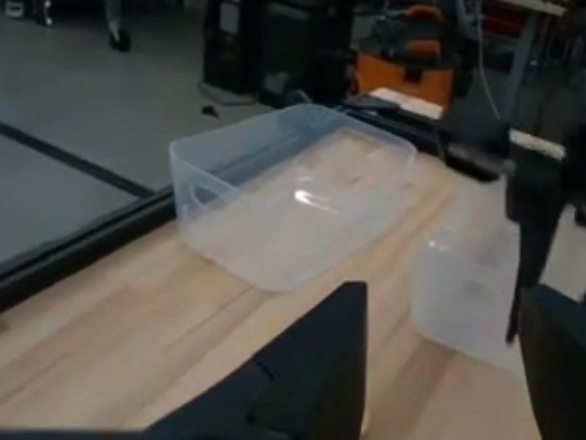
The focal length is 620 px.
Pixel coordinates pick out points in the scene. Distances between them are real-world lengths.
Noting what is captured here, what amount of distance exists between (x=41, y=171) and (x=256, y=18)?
133.2cm

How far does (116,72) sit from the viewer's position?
3.460 m

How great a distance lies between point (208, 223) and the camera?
51.9 cm

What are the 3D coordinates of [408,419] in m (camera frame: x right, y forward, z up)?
(0.075, 0.397, -0.129)

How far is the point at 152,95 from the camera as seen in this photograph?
10.605ft

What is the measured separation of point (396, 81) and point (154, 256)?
7.896 feet

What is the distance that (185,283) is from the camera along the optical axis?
19.62 inches

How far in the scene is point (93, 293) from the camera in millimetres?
476

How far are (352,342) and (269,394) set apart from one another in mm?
19

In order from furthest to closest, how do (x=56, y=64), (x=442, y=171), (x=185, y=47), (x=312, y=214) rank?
(x=185, y=47), (x=56, y=64), (x=442, y=171), (x=312, y=214)

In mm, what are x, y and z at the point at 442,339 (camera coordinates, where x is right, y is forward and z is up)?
(114, 460, -90)

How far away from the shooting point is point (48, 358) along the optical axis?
1.374ft

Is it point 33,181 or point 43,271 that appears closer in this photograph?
point 43,271

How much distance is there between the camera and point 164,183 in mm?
2485

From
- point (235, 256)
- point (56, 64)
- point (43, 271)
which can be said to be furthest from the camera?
point (56, 64)

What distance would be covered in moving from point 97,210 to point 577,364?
2291mm

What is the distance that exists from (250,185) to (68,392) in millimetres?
298

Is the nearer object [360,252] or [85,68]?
[360,252]

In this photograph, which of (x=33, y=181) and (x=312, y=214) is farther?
(x=33, y=181)

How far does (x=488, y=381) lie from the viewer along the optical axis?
1.416ft

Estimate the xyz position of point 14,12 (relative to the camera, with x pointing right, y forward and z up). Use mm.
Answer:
(-1672, 4082, 1269)

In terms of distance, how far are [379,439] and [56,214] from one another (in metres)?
2.026

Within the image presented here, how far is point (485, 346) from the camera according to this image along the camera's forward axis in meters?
0.444
